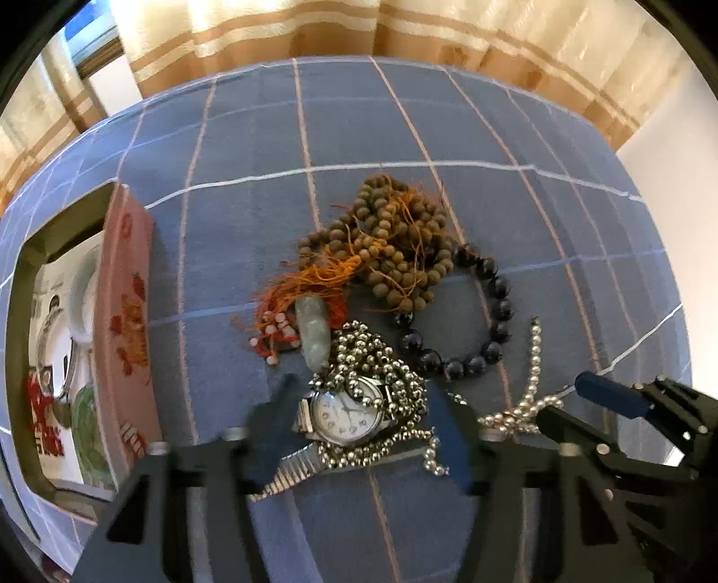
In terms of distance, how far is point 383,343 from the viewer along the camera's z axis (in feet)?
0.46

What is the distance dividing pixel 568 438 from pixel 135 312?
0.790 ft

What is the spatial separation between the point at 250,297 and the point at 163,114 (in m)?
0.24

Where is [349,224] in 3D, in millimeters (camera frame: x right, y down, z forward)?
(-6, -45, 145)

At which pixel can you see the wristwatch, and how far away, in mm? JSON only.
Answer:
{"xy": [346, 415], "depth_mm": 122}

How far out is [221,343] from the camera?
0.13m

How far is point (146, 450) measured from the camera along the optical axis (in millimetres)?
98

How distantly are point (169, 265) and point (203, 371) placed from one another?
0.07 meters

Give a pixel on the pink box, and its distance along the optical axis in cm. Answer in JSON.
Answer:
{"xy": [130, 332], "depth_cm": 11.3}

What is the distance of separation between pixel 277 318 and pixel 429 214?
10.0cm

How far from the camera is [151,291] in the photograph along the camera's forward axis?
135 mm

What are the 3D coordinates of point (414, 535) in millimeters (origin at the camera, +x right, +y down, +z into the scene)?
(30, 127, 114)

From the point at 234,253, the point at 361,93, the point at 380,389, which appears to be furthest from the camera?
the point at 361,93

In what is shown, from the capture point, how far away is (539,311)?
6.24 inches

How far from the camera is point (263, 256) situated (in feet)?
0.49

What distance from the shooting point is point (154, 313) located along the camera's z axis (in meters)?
0.13

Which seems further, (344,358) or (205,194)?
(205,194)

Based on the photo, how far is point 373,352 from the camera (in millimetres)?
135

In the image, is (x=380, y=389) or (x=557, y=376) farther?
(x=557, y=376)
